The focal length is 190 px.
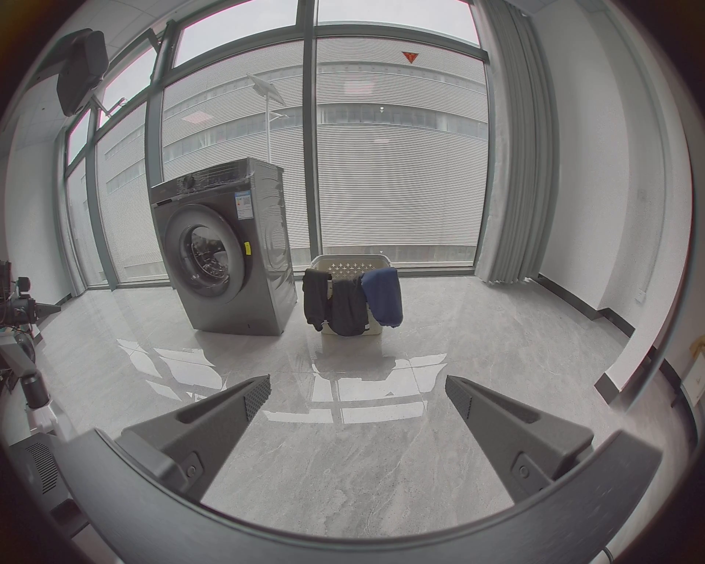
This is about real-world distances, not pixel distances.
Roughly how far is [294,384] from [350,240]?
44.83 inches

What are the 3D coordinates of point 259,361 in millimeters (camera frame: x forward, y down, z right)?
(783, 362, -424)

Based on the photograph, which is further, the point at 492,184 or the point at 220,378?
the point at 492,184

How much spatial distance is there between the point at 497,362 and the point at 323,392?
0.778m

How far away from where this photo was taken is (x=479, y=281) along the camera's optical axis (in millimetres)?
1472

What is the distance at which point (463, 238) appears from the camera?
61.24 inches

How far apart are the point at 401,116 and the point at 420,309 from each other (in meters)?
1.397

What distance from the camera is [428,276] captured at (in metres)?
1.592

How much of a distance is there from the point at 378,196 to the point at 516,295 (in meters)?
1.349

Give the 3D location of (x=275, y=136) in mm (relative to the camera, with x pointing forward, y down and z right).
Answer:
(1117, -1048, -555)

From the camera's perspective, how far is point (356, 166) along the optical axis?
4.207 feet

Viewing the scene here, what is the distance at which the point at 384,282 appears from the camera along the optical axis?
2.522 feet

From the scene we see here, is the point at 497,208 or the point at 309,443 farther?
the point at 497,208

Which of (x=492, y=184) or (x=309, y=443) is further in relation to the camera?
(x=492, y=184)

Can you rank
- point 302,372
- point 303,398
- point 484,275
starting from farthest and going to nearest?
1. point 484,275
2. point 302,372
3. point 303,398

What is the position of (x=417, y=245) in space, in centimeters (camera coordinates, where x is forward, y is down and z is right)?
(156.7, -30.9, 54.8)

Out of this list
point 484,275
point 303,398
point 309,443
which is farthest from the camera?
point 484,275

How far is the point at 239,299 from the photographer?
0.824 meters

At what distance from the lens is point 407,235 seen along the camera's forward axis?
1528 millimetres

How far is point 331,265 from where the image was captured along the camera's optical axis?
103.4cm

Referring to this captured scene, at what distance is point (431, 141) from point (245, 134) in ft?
4.633

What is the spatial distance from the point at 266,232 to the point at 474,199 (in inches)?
64.40

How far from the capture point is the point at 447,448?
431 mm
